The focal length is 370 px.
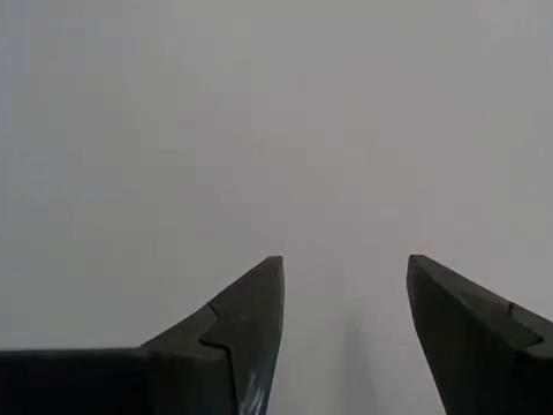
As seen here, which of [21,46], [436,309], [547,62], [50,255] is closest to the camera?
[436,309]

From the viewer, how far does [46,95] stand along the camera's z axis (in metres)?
0.215

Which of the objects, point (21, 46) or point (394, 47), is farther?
point (21, 46)

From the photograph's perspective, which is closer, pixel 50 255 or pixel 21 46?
pixel 50 255

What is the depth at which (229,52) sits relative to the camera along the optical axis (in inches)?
8.60

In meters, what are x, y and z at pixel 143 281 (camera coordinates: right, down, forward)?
(-0.056, 0.032, 0.165)

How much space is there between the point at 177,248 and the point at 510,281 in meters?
0.144

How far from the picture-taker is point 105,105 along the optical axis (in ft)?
0.685

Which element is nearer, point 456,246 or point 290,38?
point 456,246

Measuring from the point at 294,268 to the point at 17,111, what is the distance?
0.171m

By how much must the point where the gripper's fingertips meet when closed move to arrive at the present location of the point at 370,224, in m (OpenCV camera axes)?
(0.021, -0.011, 0.059)

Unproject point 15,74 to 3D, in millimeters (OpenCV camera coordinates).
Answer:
(-145, -74, 224)

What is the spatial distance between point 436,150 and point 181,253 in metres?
0.130

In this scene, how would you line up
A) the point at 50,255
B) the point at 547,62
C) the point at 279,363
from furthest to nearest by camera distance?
the point at 547,62 → the point at 50,255 → the point at 279,363

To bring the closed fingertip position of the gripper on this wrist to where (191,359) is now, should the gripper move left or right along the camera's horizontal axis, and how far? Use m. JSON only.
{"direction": "left", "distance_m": 0.032}

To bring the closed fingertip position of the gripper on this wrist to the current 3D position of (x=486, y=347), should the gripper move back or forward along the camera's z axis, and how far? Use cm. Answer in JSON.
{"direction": "back", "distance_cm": 4.5}

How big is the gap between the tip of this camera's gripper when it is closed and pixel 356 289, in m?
0.051

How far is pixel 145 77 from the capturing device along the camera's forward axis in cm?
21.5

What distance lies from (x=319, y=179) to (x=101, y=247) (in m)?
0.102

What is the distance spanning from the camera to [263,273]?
0.092m

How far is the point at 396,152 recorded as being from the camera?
18.0 centimetres

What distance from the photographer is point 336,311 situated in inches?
5.97

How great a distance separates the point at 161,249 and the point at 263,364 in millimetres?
102

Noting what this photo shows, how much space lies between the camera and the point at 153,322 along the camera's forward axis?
15.7 cm

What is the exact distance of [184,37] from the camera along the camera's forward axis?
0.226 m

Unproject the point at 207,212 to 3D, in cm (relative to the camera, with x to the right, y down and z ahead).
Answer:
(-3.1, 0.2, 17.6)

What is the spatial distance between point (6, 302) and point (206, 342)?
147 millimetres
